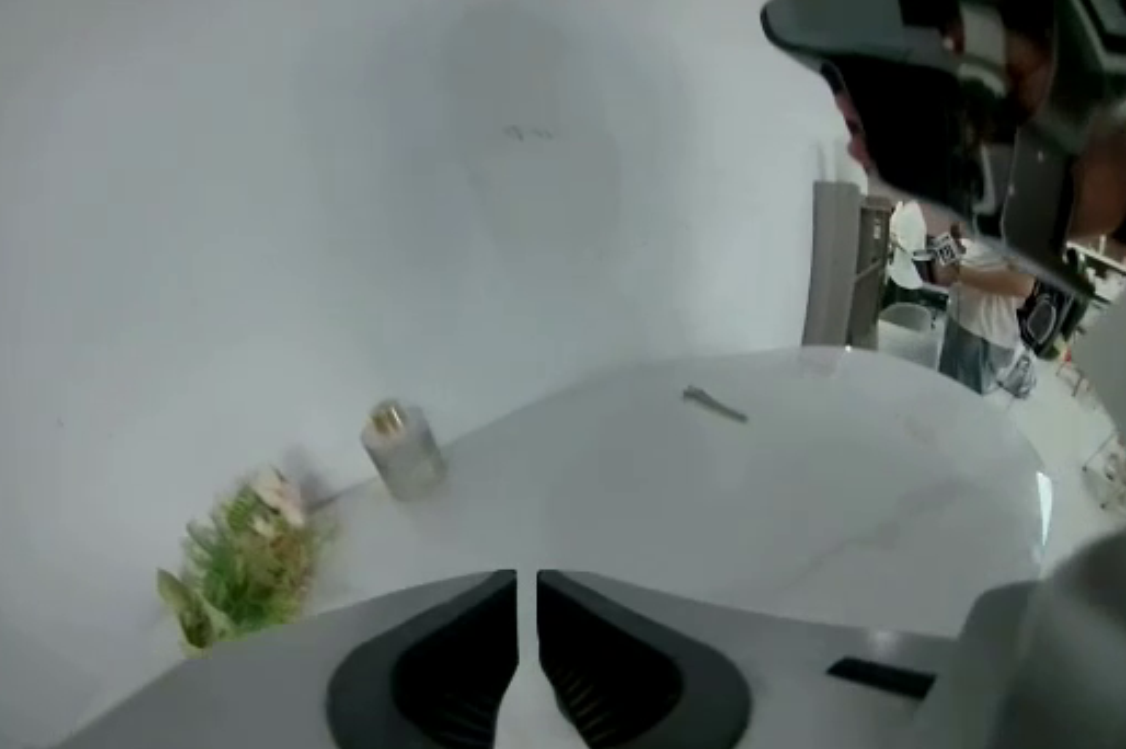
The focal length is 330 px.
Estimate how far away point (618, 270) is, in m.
0.42
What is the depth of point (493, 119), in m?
0.27
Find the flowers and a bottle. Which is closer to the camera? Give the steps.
Flowers: at (242, 559), depth ≈ 19.4 cm
Bottle: at (401, 445), depth ≈ 29.3 cm
Comparison: 19.4 < 29.3
Answer: flowers
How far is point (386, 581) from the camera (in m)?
0.24
